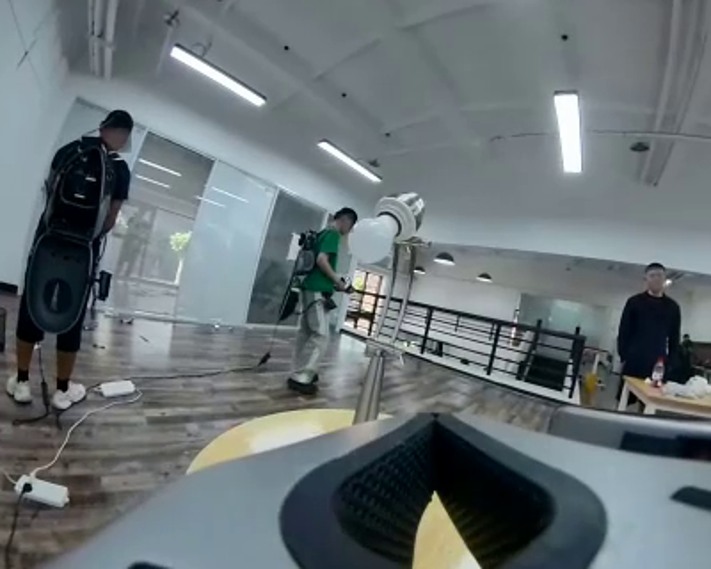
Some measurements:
Question: What is the distance between the camera and pixel <662, 239>? Roughly is fine.
Answer: About 2.1 m.

Question: Pixel <335, 80> — depth? Roughly is fine.
Answer: About 3.4 m.

Question: which is deeper pixel <185, 356> or pixel <203, 180>
Answer: Pixel <203, 180>.

Question: What distance separates pixel <217, 104> from the camera? Roughly is fine.
Answer: About 3.7 m.

Question: From where this photo was taken, how far away is pixel <304, 283>? Roughly is fine.
Answer: About 2.5 m.

Question: How far away from the viewer does pixel <503, 152> sit? Roughly is fine.
Answer: About 3.6 m.

Question: How long would a straight line from pixel <335, 80> to pixel <203, 180> be? Roughly is fine.
Answer: About 2.4 m.

